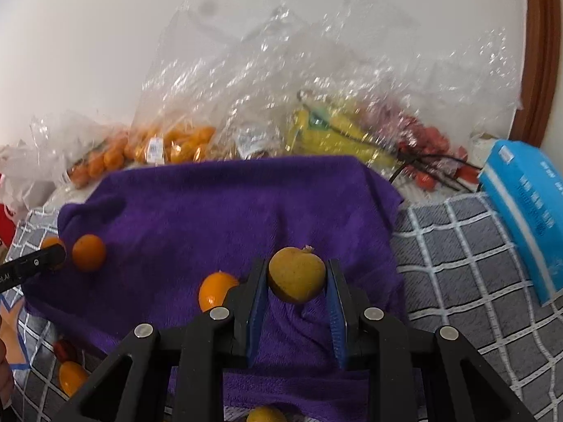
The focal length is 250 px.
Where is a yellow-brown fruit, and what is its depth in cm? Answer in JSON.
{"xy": [297, 278], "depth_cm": 10.3}
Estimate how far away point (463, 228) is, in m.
0.192
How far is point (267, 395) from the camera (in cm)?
10.1
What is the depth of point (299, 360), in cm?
13.4
